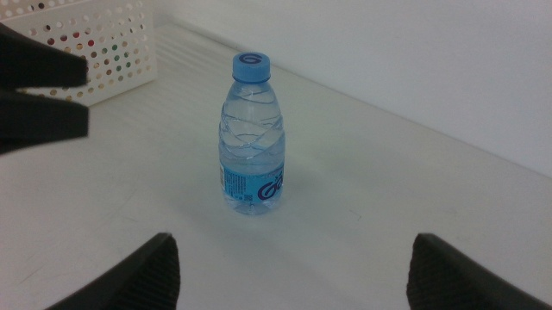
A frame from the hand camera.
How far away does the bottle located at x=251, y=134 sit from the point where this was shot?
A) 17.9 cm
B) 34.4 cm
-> B
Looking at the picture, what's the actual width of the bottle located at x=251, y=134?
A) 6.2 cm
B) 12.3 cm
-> A
